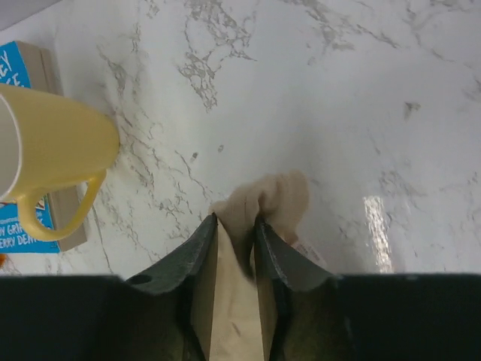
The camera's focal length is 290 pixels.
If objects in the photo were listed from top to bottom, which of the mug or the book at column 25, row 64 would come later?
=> the mug
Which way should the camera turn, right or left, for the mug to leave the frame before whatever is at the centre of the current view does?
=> right
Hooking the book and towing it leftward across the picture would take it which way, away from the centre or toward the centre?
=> away from the centre
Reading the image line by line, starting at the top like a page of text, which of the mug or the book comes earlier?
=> the book
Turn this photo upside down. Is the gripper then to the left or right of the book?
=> left
